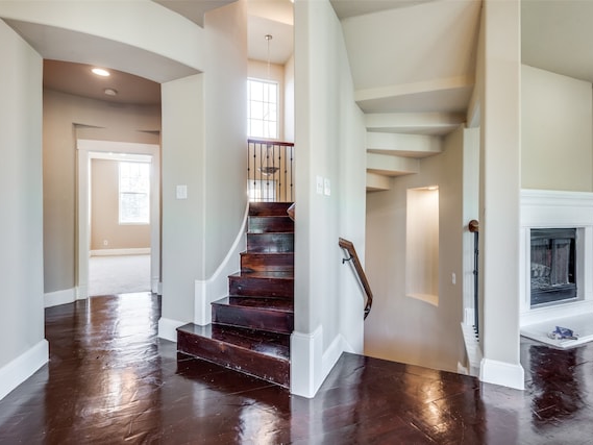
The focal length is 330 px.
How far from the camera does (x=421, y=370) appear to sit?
8.05ft

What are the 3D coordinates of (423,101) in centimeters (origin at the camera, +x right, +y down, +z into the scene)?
(128, -121, 324)

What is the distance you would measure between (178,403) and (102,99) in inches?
171

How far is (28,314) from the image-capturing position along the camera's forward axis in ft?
7.96

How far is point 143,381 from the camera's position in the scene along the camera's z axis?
230cm

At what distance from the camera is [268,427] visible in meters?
1.79

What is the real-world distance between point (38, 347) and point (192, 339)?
43.7 inches

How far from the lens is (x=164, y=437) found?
5.63 feet

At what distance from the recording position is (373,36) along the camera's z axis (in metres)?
2.89

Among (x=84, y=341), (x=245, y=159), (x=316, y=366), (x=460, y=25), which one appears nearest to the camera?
(x=316, y=366)

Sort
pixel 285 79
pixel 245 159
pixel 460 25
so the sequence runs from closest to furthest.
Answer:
pixel 460 25 < pixel 245 159 < pixel 285 79

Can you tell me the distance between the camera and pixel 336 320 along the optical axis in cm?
280

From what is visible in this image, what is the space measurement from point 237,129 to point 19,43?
1.78 m

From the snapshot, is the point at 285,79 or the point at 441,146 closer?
the point at 441,146

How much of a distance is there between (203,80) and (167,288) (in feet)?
6.44

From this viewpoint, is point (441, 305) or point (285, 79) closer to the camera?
point (441, 305)

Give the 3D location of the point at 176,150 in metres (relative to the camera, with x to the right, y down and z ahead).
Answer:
(-1.11, -0.67, 3.08)

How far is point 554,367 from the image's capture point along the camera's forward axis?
8.52ft

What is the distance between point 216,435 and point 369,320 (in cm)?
376

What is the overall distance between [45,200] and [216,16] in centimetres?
322

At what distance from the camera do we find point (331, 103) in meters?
2.54

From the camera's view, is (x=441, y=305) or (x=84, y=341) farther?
(x=441, y=305)

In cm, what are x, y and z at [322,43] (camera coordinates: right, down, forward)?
(19, -128, 233)
